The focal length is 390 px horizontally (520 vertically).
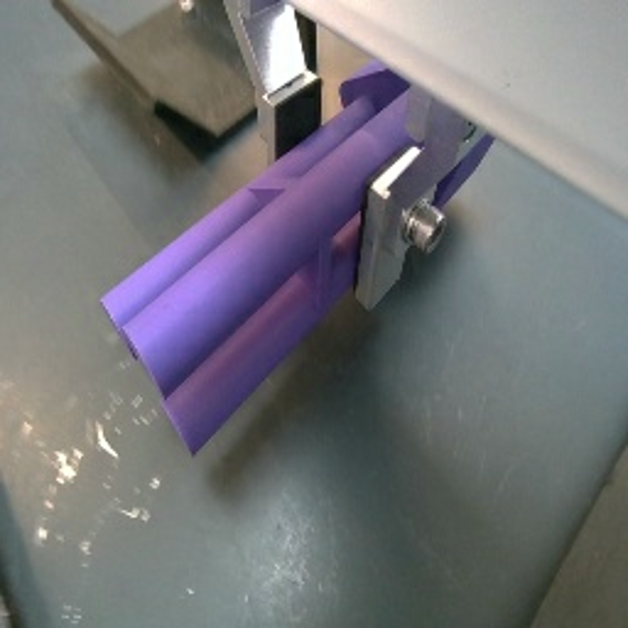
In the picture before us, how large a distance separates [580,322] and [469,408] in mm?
57

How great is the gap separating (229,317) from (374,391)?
2.82 inches

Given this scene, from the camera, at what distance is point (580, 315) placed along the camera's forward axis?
0.157m

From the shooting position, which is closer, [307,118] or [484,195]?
[307,118]

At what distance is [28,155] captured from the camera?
0.225 meters

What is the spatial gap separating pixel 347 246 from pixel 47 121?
0.218 metres

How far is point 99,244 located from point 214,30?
139mm

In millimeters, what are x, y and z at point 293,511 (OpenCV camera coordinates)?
(-5, 51, 132)

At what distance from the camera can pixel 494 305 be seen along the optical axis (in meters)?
0.161

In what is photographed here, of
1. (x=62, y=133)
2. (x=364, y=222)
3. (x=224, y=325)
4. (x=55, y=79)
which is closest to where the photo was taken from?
(x=224, y=325)

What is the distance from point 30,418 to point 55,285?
2.02 inches

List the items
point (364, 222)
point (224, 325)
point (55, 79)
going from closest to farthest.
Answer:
1. point (224, 325)
2. point (364, 222)
3. point (55, 79)

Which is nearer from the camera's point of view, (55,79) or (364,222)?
(364,222)

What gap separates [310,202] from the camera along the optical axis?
0.358 ft

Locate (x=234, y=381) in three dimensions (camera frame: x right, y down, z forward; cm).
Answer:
(-2.2, 1.5, 11.6)

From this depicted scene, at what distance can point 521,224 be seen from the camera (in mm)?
179

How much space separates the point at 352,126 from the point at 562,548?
0.130 m

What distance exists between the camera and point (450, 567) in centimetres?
12.2

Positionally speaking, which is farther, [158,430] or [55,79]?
[55,79]

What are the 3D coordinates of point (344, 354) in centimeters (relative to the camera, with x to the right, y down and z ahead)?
(1.5, 1.2, 15.7)

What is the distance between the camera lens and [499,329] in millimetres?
156

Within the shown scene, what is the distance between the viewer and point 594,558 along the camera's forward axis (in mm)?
110

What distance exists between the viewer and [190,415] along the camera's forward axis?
0.110 metres
